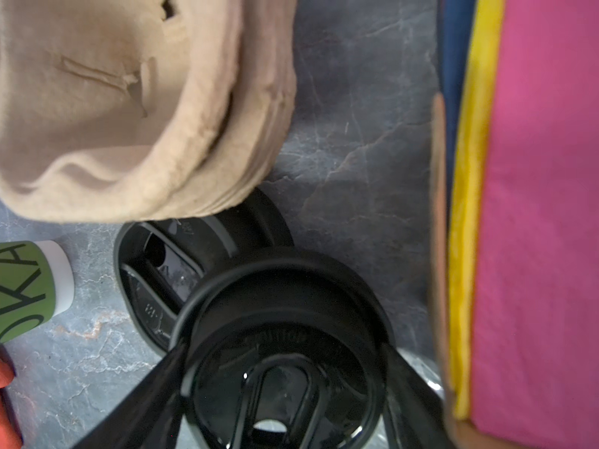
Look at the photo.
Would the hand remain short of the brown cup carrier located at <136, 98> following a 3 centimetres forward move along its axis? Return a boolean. true
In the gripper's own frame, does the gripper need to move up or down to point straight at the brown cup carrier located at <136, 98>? up
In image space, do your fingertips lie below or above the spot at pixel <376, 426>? above
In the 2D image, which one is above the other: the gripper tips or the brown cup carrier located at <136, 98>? the brown cup carrier located at <136, 98>
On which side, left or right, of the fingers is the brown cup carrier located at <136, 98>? left
